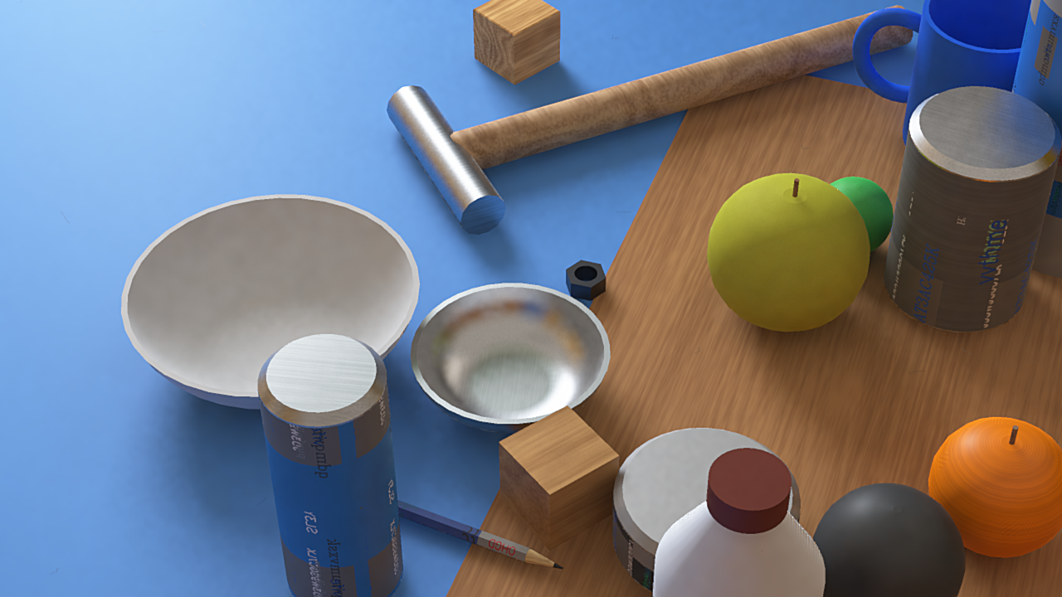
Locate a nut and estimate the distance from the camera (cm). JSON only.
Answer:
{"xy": [587, 274], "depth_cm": 99.0}

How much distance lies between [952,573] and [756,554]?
0.503 ft

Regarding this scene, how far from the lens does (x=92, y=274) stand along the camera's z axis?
0.999 metres

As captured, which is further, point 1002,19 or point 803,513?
point 1002,19

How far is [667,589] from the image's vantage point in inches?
27.20

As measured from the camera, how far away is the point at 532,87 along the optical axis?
3.673 ft

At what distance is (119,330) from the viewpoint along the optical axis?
3.174 feet

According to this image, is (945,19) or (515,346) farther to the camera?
(945,19)

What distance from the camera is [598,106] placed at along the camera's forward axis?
1.066 metres

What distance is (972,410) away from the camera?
0.921m

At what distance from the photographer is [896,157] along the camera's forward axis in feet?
3.501

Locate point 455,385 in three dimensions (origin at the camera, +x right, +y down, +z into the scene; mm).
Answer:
(-38, 44, 929)

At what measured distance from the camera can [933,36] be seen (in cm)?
101.1

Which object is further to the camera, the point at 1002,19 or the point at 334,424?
the point at 1002,19

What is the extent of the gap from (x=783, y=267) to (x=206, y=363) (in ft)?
0.971

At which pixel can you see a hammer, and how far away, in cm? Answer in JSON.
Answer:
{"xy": [604, 112], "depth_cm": 106.7}

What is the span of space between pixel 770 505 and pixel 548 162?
1.456ft

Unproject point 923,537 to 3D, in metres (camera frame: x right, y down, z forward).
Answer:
(0.166, 0.101, 0.781)

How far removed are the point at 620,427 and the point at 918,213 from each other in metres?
0.183
